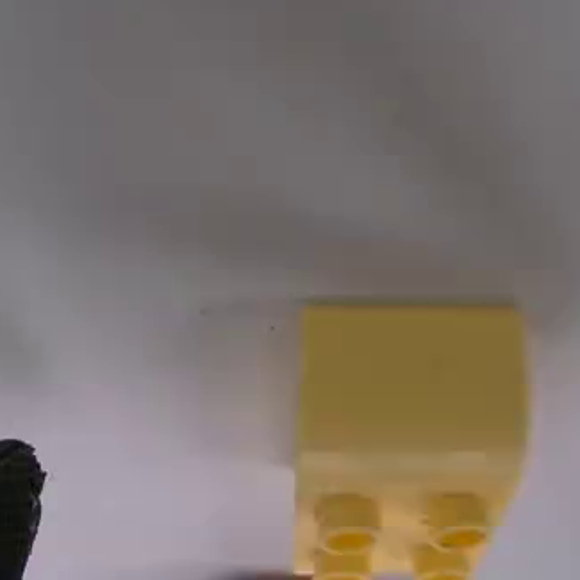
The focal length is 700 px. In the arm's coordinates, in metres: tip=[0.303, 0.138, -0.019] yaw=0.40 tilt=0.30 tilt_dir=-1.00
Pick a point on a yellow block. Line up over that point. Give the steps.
Yellow block: pixel (413, 389)
Where the gripper would land: (378, 471)
Error right in the image ≈ 0.006 m
Error up in the image ≈ 0.006 m
Image right, in the arm's axes = (cos(yaw), sin(yaw)) = (cos(0.40), sin(0.40)) = (0.921, 0.389)
Image up, in the arm's axes = (-sin(yaw), cos(yaw)) = (-0.389, 0.921)
Move = error right × image right + error up × image up = 0.006 × (0.921, 0.389) + 0.006 × (-0.389, 0.921) = (0.003, 0.008) m
Goal = tip + move = (0.303, 0.138) + (0.003, 0.008) = (0.306, 0.146) m
Distance to move = √(0.003² + 0.008²) = 0.009 m
Lined up to begin with (within 0.02 m)? 0.009 < 0.02, so yes
